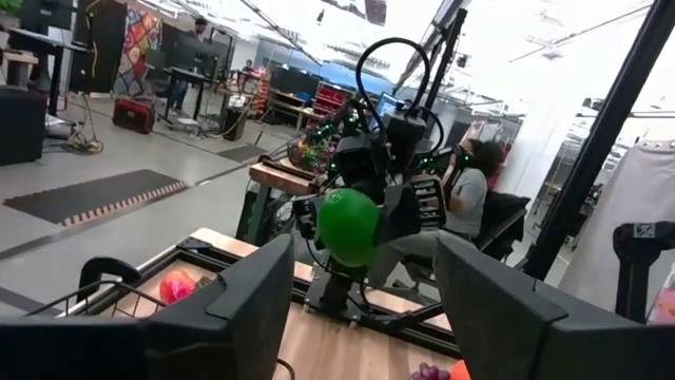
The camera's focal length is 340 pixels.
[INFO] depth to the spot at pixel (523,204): 6.2 ft.
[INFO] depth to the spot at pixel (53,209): 7.4 ft.
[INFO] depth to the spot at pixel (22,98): 8.5 ft.
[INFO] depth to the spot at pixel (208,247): 2.6 ft.
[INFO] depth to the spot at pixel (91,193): 8.6 ft.
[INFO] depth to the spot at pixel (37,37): 10.2 ft.
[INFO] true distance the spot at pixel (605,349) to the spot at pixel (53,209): 9.6 ft.
